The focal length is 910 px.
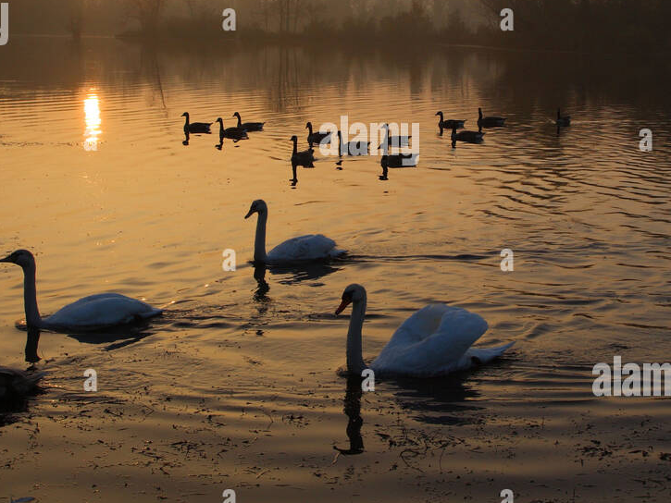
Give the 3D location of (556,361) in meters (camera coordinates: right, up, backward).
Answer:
(2.17, -1.07, -8.98)

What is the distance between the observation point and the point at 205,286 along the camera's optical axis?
11593mm

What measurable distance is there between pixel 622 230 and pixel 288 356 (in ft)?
23.6

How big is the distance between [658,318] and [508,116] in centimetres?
2339

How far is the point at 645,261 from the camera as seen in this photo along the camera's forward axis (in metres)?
12.5

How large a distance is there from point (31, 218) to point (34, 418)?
7997 mm

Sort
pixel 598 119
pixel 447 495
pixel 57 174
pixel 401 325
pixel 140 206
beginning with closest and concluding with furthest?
pixel 447 495 < pixel 401 325 < pixel 140 206 < pixel 57 174 < pixel 598 119

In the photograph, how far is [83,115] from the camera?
101 feet

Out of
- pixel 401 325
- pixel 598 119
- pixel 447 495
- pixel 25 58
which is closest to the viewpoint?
pixel 447 495

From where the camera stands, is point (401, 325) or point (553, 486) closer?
point (553, 486)

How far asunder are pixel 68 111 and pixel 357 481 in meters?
27.7

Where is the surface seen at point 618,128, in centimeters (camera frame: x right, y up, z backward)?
(898, 388, -2838)

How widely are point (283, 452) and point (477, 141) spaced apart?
1957cm

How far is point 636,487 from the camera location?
6.44 m

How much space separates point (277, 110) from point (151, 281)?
2350cm

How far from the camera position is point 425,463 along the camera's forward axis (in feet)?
22.8

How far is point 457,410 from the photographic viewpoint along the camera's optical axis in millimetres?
7859

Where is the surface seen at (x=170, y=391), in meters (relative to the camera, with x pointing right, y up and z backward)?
(-1.47, -1.24, -8.32)

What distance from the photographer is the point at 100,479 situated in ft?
22.2

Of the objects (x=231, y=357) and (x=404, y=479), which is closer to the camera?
(x=404, y=479)

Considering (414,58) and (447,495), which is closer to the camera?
(447,495)

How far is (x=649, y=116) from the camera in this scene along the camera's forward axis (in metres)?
32.1

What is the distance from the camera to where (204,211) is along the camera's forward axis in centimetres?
1614
